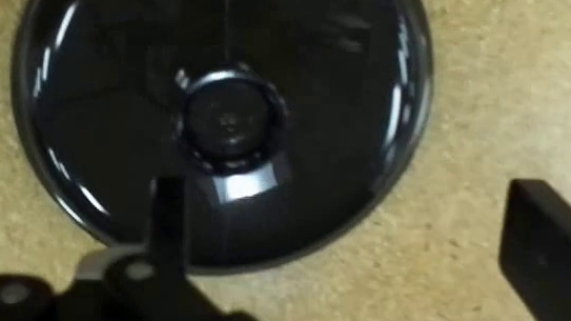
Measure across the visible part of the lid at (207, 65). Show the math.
Physical size ~ 12.2 cm
Edge pixels: (27, 10), (421, 130)
Size in pixels = sqrt((421 - 27)**2 + (130 - 10)**2) = 412 px
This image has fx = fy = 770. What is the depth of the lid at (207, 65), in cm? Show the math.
Depth = focal length * physical size / size in pixels = 770 * 12.2 / 412 = 22.8 cm
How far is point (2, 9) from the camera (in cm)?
22.3
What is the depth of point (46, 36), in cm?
22.1
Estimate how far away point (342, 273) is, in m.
0.258
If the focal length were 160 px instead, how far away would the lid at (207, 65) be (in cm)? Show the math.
Depth = focal length * physical size / size in pixels = 160 * 12.2 / 412 = 4.7 cm
